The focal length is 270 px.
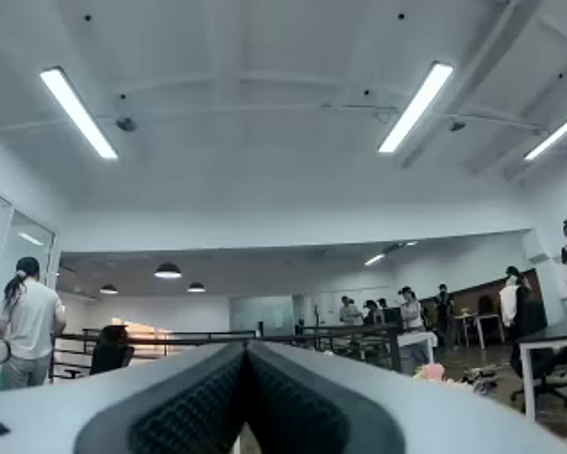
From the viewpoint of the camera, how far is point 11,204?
7.529 ft

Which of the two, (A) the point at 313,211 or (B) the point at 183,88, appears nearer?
(B) the point at 183,88

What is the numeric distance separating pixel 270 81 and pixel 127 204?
2811 mm

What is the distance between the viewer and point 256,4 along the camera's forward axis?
7.206 ft

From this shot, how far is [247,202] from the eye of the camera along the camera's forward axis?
409.1 cm

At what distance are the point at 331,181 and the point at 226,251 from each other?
6.799 ft

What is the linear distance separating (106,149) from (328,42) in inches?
107.70

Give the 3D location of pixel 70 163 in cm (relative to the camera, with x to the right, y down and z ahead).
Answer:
(-339.9, -100.3, 348.5)

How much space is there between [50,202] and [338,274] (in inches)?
229.07

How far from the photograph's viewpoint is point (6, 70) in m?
1.933

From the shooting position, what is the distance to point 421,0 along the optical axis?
2.167m

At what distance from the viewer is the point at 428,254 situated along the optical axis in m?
6.682

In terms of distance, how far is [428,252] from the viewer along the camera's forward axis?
21.983ft

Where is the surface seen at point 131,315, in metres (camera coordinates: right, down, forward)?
(-3.120, 1.904, 4.994)

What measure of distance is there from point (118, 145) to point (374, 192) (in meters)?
4.242

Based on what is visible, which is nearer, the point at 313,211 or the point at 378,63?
the point at 378,63

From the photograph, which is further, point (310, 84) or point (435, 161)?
point (435, 161)

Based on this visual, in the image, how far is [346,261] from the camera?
638.1 cm

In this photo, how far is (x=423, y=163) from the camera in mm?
4753

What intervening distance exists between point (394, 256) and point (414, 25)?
206.26 inches

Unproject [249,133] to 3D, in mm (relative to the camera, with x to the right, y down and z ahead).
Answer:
(-493, -1415, 3905)
